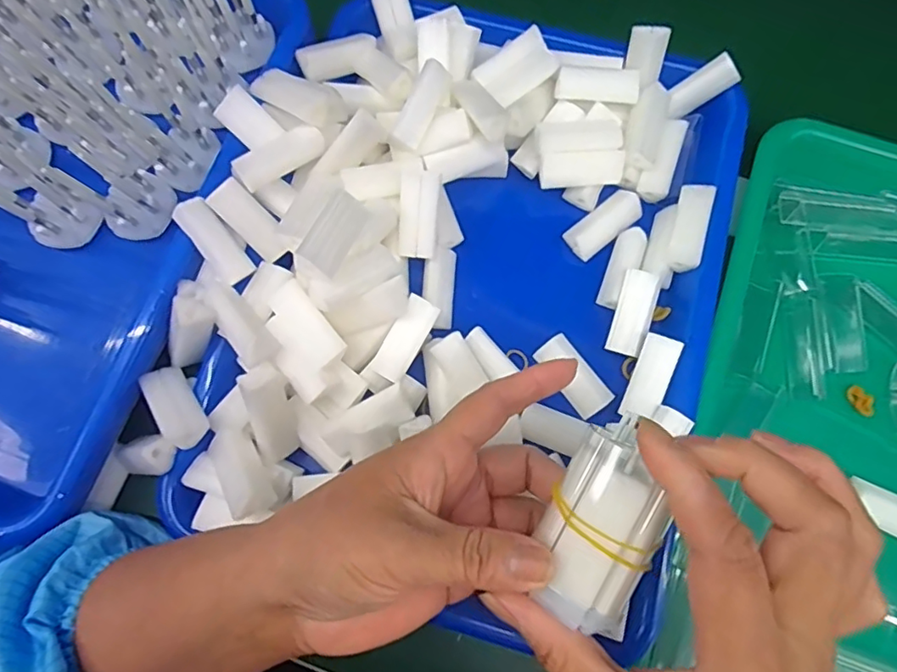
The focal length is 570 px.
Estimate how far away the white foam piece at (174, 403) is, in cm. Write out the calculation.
Edge pixels: (154, 370), (193, 447)
True size ≈ 4.3 cm
Size in pixels = √((193 - 154)² + (447 - 370)²) = 86 px
Depth = focal length × true size / size in pixels = 570 × 4.3 / 86 = 28.5 cm
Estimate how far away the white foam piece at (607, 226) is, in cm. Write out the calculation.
Edge pixels: (571, 250), (638, 196)
True size ≈ 5.0 cm
Size in pixels = √((638 - 571)² + (250 - 196)²) = 86 px
Depth = focal length × true size / size in pixels = 570 × 5.0 / 86 = 33.1 cm
